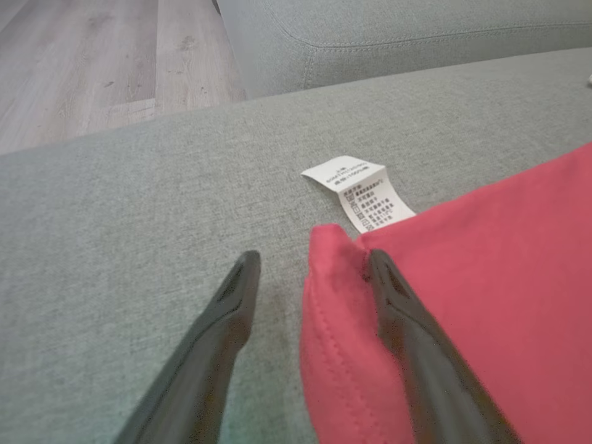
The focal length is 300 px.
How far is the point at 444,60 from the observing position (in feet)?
1.261

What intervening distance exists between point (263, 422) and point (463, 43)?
471mm

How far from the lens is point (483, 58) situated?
15.47 inches

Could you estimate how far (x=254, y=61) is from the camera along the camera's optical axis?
49.8cm

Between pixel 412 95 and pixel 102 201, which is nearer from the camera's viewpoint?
pixel 102 201

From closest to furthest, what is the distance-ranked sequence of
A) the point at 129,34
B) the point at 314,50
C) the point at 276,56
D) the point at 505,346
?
the point at 505,346 < the point at 314,50 < the point at 276,56 < the point at 129,34

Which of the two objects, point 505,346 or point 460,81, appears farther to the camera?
point 460,81

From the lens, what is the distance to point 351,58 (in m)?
0.365

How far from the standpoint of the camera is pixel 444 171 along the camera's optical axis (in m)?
0.145

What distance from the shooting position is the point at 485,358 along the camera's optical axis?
0.086 meters

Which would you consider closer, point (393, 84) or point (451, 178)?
point (451, 178)

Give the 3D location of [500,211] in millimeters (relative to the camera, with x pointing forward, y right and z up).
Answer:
(125, 89, 4)

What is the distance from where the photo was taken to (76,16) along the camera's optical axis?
1436 millimetres

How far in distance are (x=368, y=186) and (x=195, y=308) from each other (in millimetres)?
86

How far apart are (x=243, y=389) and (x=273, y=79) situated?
41.1cm

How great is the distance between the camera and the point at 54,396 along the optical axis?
0.095 meters

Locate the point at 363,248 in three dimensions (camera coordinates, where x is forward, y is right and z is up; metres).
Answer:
(0.112, 0.026, -0.010)

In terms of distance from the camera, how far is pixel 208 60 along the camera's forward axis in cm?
108.5

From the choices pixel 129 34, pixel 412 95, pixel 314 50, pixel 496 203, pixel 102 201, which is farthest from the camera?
pixel 129 34

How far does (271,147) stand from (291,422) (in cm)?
13.3

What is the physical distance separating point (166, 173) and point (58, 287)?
0.234 feet

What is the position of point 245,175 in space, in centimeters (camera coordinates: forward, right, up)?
(15.6, -2.5, 2.3)

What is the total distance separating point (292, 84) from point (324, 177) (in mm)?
298
